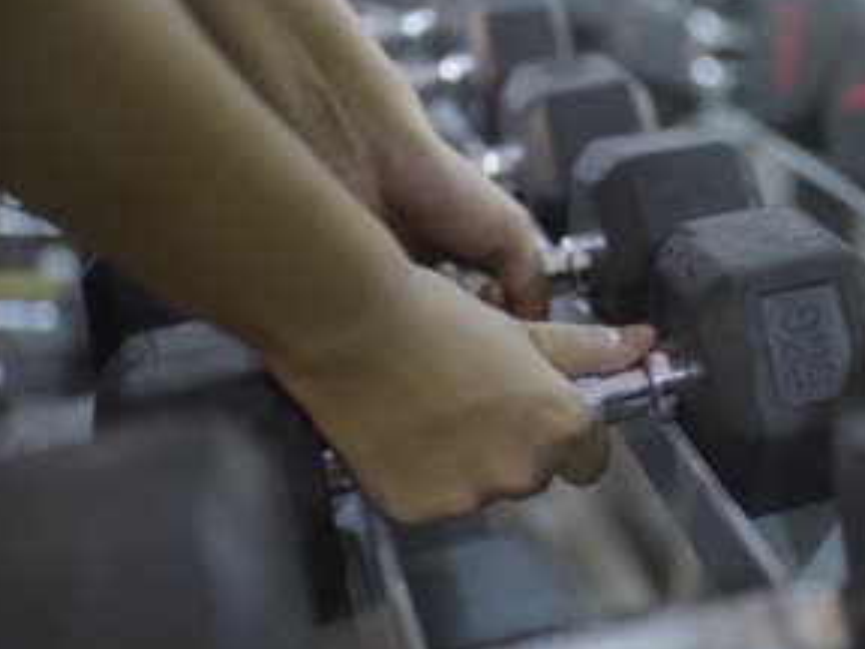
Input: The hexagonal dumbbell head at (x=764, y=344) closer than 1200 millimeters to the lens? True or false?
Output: True.
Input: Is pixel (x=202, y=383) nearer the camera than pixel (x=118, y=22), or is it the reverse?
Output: pixel (x=118, y=22)
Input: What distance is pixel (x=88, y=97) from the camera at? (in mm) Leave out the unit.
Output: 468
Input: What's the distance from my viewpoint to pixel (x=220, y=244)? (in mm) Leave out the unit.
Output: 493
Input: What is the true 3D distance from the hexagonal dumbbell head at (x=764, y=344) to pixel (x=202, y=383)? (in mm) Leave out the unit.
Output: 174
